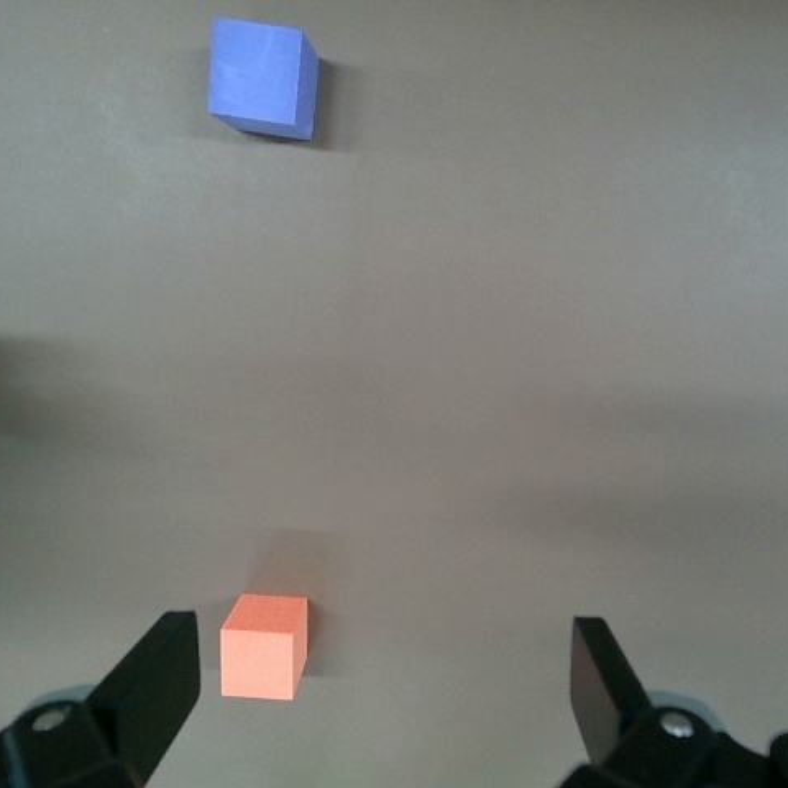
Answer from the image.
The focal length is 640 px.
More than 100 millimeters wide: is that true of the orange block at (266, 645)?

No

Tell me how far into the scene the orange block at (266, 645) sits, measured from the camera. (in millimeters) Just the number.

522

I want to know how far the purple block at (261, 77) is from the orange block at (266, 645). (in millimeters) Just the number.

432

